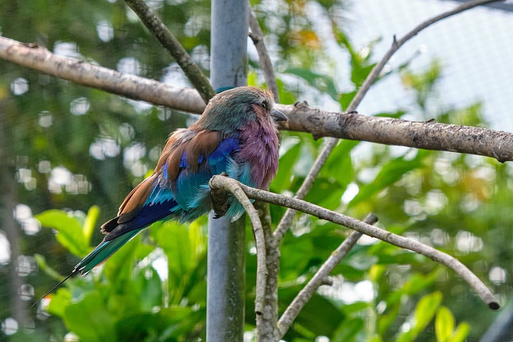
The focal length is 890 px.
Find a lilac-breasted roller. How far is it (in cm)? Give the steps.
Position in the image: (195, 163)
Edge pixels: (49, 292), (272, 108)
Apparent span = √((272 - 49)² + (292 - 108)²) = 289 px
Actual span ≈ 32.0 cm
Depth = focal length × actual span / apparent span = 890 × 32.0 / 289 = 98.5 cm
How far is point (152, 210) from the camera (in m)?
0.95
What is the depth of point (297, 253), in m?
1.24
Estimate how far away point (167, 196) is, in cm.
97.4
